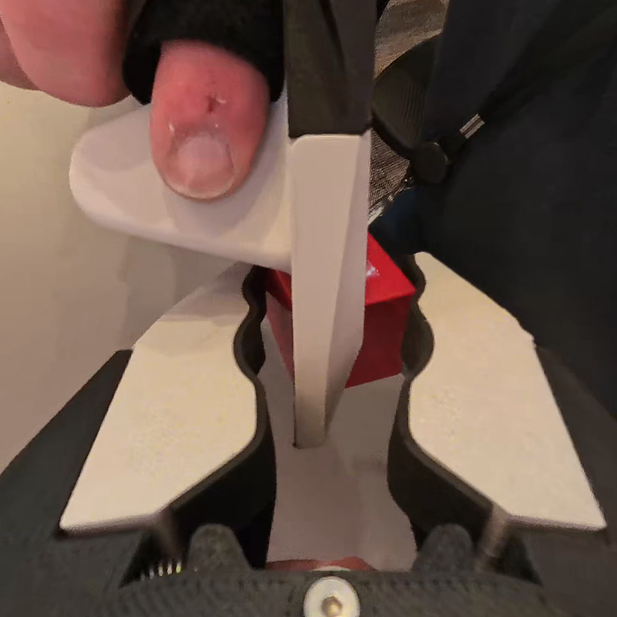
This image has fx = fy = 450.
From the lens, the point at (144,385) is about 85 mm away.
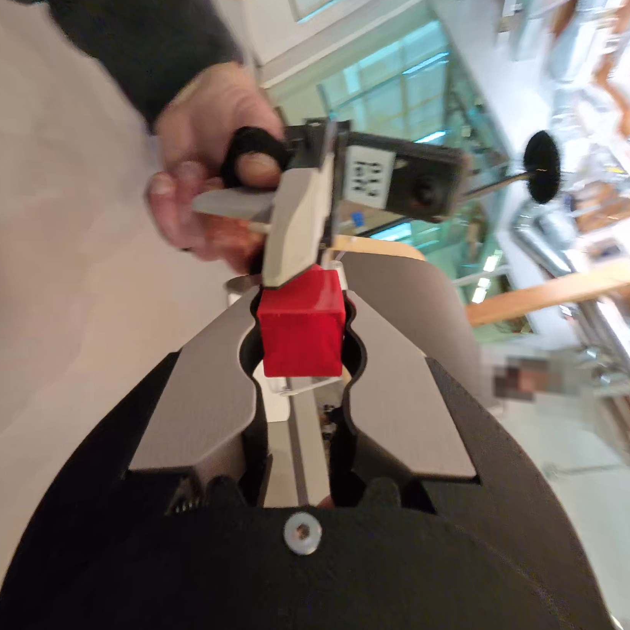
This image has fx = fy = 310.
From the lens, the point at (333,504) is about 457 mm away.
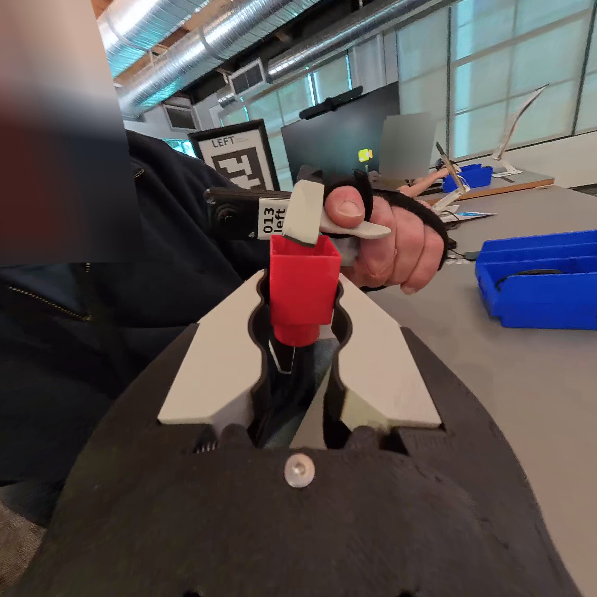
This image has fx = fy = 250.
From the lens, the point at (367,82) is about 4018 mm away.
